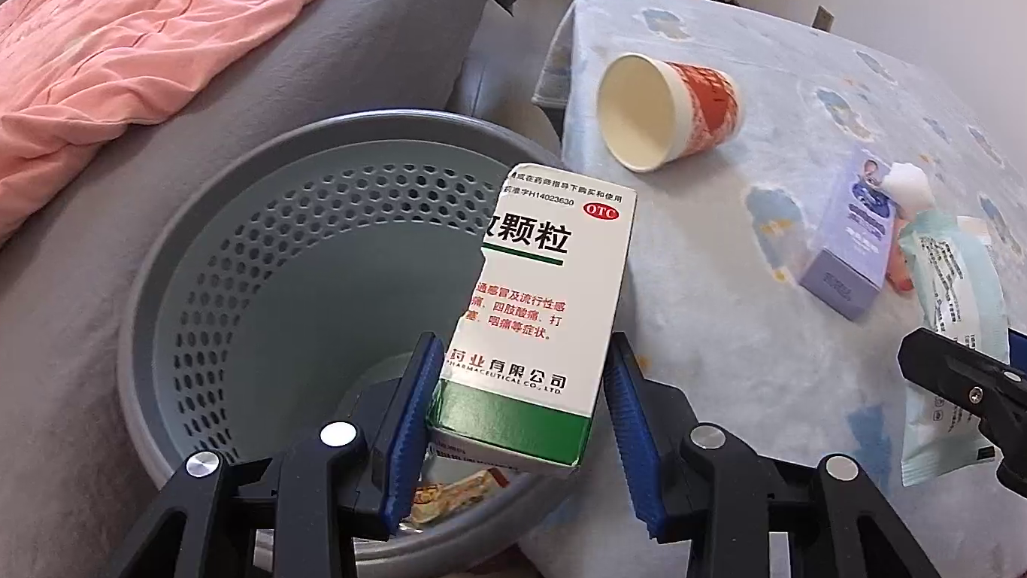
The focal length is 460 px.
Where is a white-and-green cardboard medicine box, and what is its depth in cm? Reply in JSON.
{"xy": [538, 323], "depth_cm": 10.8}
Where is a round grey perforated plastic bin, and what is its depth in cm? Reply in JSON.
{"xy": [255, 255], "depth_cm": 28.5}
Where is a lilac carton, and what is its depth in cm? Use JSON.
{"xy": [853, 247], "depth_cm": 21.0}
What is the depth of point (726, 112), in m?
0.264
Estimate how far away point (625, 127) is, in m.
0.290
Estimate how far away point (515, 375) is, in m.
0.100
